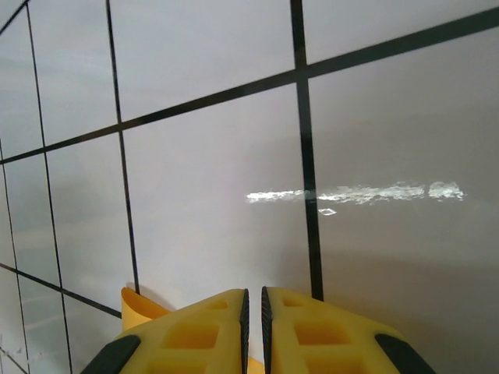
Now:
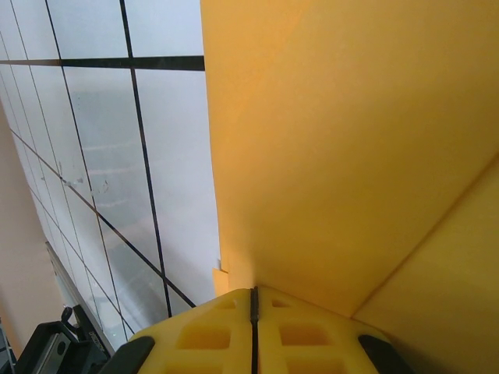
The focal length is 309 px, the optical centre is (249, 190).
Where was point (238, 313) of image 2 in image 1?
on the gripper
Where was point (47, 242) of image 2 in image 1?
out of view
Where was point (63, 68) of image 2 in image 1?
[18, 275]
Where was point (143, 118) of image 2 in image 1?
[67, 319]
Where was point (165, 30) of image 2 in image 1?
[77, 284]
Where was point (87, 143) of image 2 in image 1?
[29, 325]
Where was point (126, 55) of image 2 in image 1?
[59, 286]
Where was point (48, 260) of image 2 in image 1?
out of view
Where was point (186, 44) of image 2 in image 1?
[85, 293]
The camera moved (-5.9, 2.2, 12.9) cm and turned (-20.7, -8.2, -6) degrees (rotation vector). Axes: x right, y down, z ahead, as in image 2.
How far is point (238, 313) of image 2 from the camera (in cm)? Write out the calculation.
In image 1: it moves with the camera, so can't triangulate
Depth by eye ≈ 7.3 cm
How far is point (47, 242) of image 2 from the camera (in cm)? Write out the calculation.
In image 1: out of view, so can't triangulate
Depth by eye ≈ 60.5 cm
